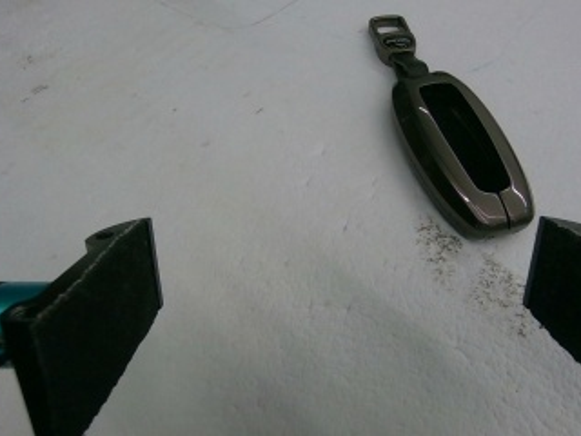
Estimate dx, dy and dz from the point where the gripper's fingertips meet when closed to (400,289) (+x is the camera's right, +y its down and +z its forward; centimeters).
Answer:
(2.8, 2.0, 3.0)

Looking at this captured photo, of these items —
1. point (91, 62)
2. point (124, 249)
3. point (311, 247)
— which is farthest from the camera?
point (91, 62)

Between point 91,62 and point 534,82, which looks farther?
point 91,62

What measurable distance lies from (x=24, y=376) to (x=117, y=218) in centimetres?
11.6

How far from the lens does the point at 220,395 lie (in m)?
0.127

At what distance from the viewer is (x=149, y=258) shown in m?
0.092

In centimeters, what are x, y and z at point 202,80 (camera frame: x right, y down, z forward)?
(-4.8, -7.5, 21.6)

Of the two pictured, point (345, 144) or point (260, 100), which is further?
point (260, 100)

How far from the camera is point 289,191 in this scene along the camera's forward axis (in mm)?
170

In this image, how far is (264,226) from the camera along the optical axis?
0.161m

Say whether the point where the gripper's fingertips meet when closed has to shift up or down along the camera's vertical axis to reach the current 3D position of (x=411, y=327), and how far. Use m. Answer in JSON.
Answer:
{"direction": "down", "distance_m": 0.031}

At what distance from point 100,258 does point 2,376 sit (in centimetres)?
8.5

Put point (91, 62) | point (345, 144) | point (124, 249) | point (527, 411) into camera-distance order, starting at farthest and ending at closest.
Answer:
point (91, 62) > point (345, 144) > point (527, 411) > point (124, 249)

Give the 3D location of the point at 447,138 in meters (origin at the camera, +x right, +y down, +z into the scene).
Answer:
(0.064, -0.032, 0.160)

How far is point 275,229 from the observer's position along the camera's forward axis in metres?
0.160

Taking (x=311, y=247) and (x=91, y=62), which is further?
(x=91, y=62)

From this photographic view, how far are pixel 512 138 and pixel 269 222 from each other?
119mm

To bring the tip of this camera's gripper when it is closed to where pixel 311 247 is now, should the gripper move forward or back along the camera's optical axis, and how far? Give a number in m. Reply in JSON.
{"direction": "forward", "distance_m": 0.042}

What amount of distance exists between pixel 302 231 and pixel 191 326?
0.179 ft

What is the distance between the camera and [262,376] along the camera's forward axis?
0.129 m

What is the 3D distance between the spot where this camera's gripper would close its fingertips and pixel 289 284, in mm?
40

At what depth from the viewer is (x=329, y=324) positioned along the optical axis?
0.449 ft

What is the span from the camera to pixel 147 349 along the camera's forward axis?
13.6cm

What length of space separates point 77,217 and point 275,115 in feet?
0.332

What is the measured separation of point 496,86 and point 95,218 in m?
0.202

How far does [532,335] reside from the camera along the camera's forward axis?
0.426 feet

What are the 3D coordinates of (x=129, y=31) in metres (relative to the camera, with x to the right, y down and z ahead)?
(-0.100, -0.116, 0.247)
